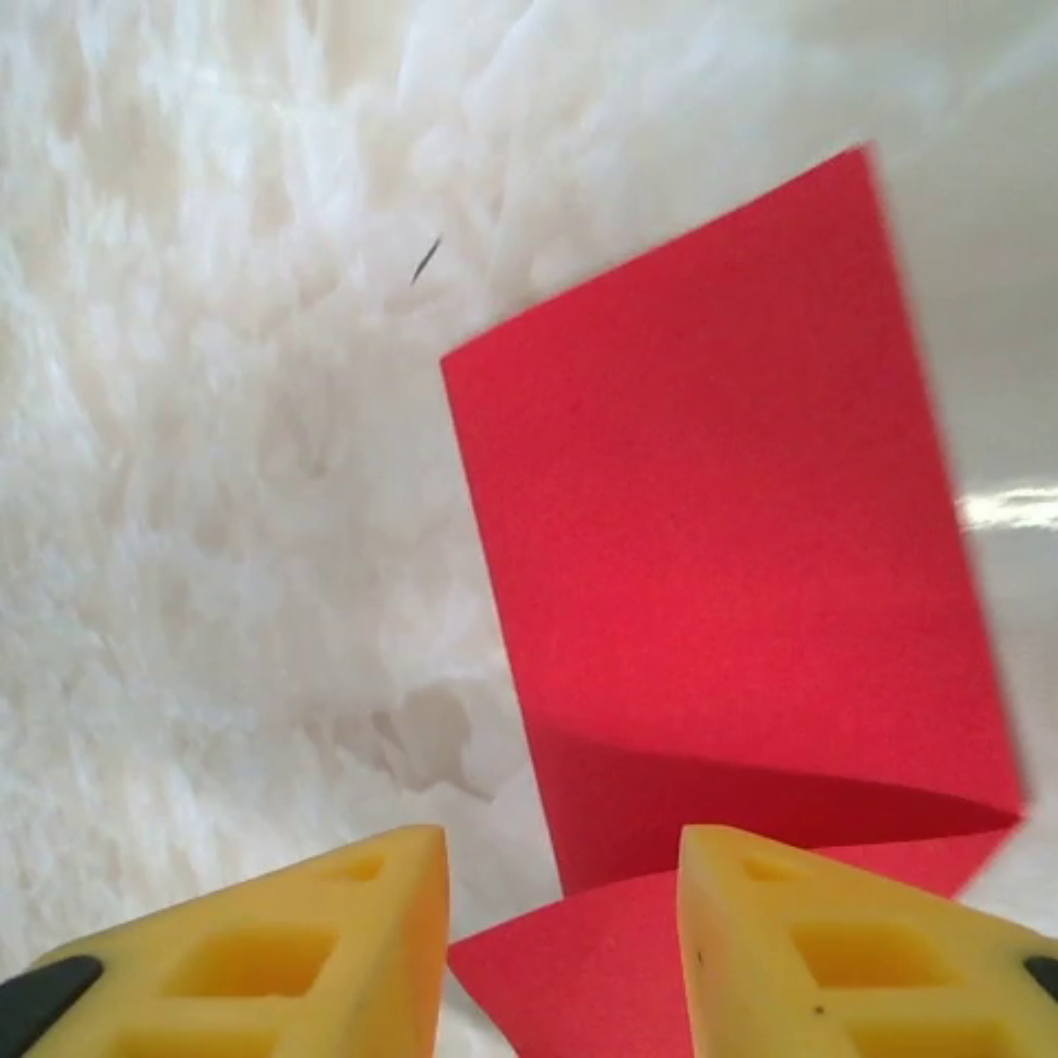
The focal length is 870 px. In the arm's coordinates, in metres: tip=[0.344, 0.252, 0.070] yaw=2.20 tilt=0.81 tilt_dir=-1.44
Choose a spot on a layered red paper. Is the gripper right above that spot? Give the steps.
Layered red paper: pixel (743, 629)
Spot straight below the gripper: (825, 729)
Gap right in the image ≈ -0.015 m
Gap up in the image ≈ 0.015 m
Image right, in the arm's axes = (cos(yaw), sin(yaw)) = (cos(2.20), sin(2.20)) = (-0.589, 0.808)
Image up, in the arm's axes = (-sin(yaw), cos(yaw)) = (-0.808, -0.589)
Move = gap right · image right + gap up · image up = -0.015 · (-0.589, 0.808) + 0.015 · (-0.808, -0.589) = (-0.003, -0.021) m
New position = tip + move = (0.344, 0.252) + (-0.003, -0.021) = (0.341, 0.231) m
Length of the move = √((-0.003)² + (-0.021)²) = 0.021 m
Lined up (within 0.02 m)? 0.021 ≥ 0.02, so no
